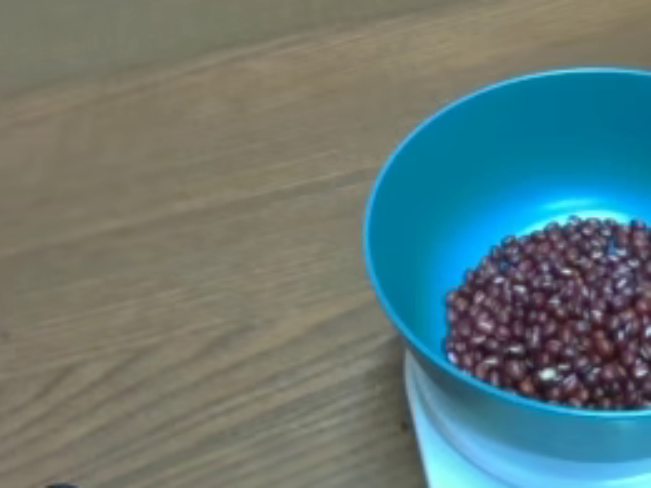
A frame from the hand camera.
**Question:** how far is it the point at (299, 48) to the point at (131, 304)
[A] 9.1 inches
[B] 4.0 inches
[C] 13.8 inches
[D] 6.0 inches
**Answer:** [A]

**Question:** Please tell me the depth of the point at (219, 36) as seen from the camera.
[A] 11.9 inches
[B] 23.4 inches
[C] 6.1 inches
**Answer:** [B]

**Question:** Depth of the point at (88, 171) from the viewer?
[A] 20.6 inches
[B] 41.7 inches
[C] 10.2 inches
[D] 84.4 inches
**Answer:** [A]

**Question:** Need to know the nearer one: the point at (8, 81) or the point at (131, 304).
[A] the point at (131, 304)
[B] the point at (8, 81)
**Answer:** [A]

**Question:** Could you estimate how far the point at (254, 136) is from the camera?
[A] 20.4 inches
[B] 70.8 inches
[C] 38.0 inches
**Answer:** [A]

